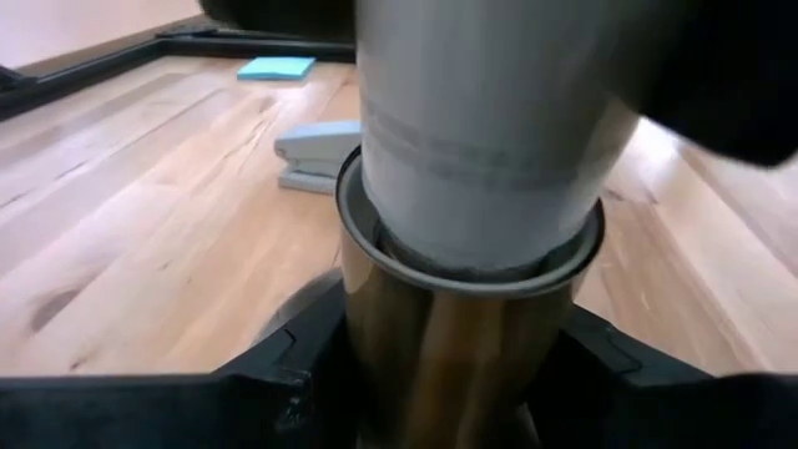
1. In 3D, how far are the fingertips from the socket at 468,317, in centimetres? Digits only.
5.1
